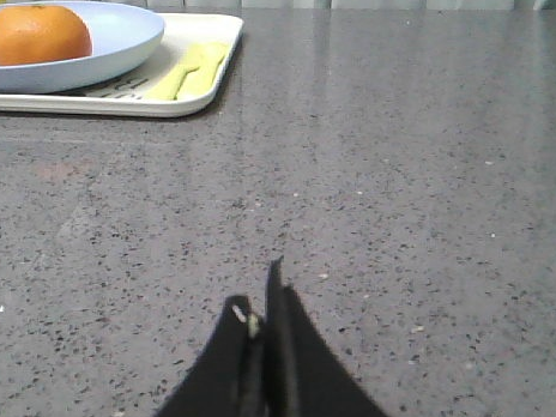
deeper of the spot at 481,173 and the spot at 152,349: The spot at 481,173
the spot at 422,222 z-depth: 30cm
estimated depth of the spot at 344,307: 24cm
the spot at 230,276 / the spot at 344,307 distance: 5cm
